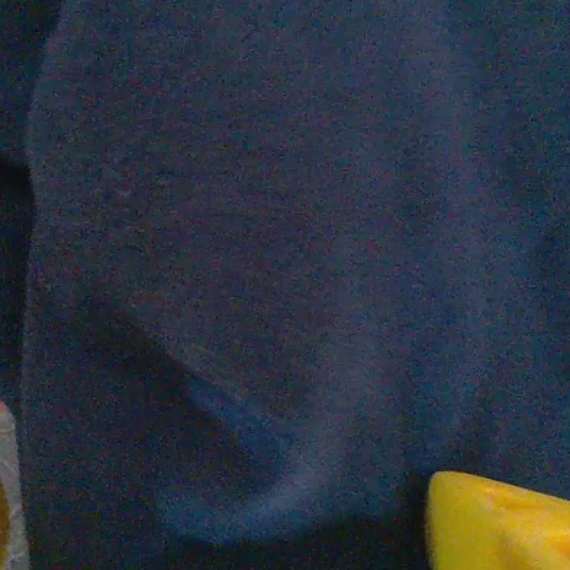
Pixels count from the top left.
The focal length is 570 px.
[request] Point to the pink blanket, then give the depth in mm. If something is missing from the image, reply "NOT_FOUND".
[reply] NOT_FOUND
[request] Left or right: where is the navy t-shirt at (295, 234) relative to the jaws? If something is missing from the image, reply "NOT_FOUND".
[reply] Right.
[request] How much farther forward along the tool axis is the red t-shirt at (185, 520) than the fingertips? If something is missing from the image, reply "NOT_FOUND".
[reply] NOT_FOUND
